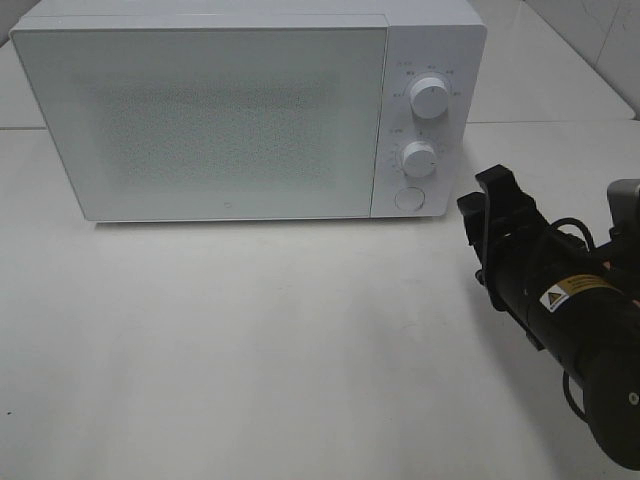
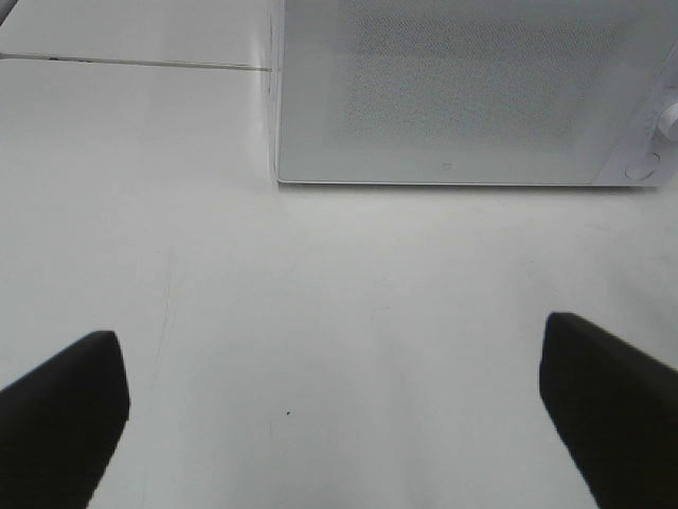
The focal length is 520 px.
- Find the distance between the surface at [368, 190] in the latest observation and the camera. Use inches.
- I'd say 21.4 inches.
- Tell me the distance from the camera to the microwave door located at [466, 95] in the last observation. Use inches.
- Close to 18.7 inches.
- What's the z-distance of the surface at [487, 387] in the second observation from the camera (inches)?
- It's roughly 15.6 inches from the lens.
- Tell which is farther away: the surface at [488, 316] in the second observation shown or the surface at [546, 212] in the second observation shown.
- The surface at [546, 212] in the second observation shown is further away.
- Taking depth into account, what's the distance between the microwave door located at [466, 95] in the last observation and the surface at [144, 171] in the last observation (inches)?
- About 13.0 inches, straight-line.
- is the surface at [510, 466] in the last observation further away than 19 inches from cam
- no
